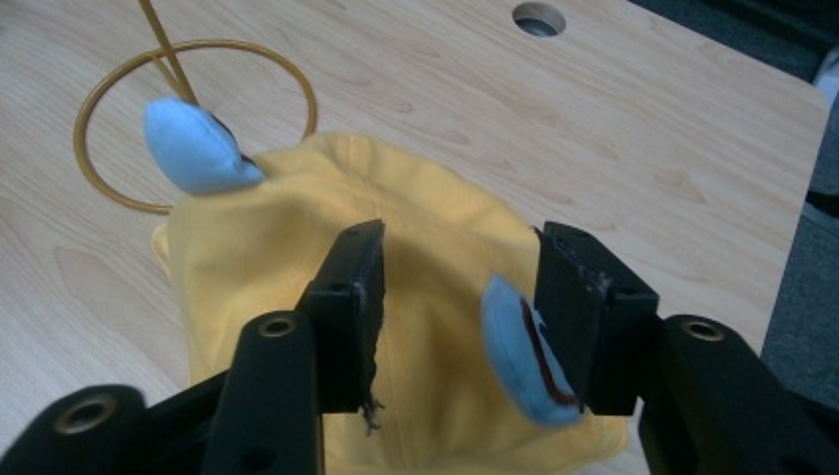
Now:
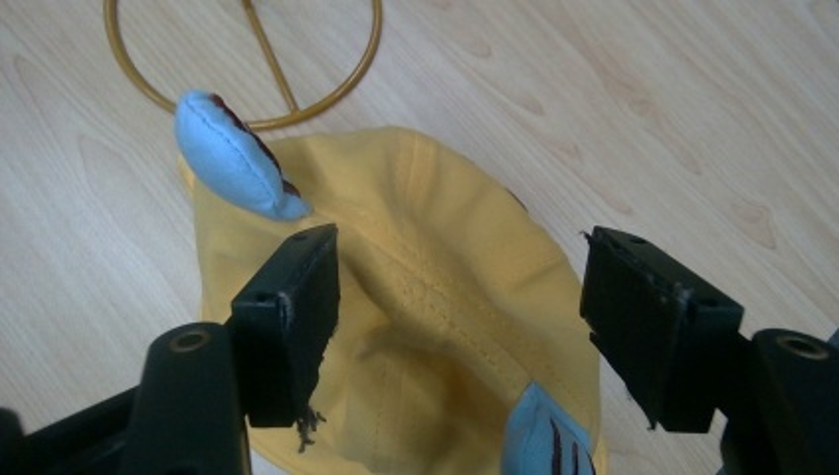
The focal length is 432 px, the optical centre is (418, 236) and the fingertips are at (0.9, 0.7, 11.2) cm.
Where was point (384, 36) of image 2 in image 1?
[321, 113]
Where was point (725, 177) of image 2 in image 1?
[639, 156]
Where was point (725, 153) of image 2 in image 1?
[632, 139]
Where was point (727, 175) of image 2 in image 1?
[640, 154]
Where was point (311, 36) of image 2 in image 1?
[258, 127]
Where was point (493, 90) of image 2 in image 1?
[422, 134]
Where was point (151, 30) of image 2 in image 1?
[117, 152]
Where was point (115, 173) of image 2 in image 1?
[92, 273]
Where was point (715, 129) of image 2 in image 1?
[617, 124]
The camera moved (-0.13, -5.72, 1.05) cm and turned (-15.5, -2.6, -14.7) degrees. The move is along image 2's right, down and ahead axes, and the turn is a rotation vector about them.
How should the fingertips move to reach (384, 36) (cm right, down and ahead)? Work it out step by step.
Match in image 1: (321, 113)
Lens distortion: small
Without the rotation = (321, 113) rotated by (15.5, 2.6, 14.7) degrees = (385, -47)
Disparity in y = -47 - 36 = -83 px
Pixels from centre = -47 - 236 = -283 px
Depth = (focal length * move down - pixels from centre * move ahead) / disparity = (432 * (-5.72) - (-283) * 1.05) / (-83) = (-2471.04 - (-297.15)) / (-83) = -2173.89 / (-83) = 26.2 cm
Right of the camera = (x - centre x) * depth / focal length = (384 - 418) * 26.2 / 432 = -2.1 cm
Down from the camera = (y - centre y) * depth / focal length = (36 - 236) * 26.2 / 432 = -12.1 cm
Offset = (right, down, depth) - fingertips = (-2.1, -12.1, 26.2) - (0.9, 0.7, 11.2) = (-3.0, -12.8, 15.0) cm
Between the fingers? no
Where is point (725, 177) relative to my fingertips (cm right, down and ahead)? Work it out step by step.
Match in image 1: (639, 156)
Lens distortion: small
Without the rotation = (639, 156) rotated by (15.5, 2.6, 14.7) degrees = (712, 93)
Disparity in y = 93 - 177 = -84 px
Pixels from centre = 93 - 236 = -143 px
Depth = (focal length * move down - pixels from centre * move ahead) / disparity = (432 * (-5.72) - (-143) * 1.05) / (-84) = (-2471.04 - (-150.15)) / (-84) = -2320.89 / (-84) = 27.6 cm
Right of the camera ~ 19.8 cm
Down from the camera ~ -3.9 cm
Offset = (right, down, depth) - fingertips = (19.8, -3.9, 27.6) - (0.9, 0.7, 11.2) = (18.9, -4.6, 16.4) cm
Between the fingers? no
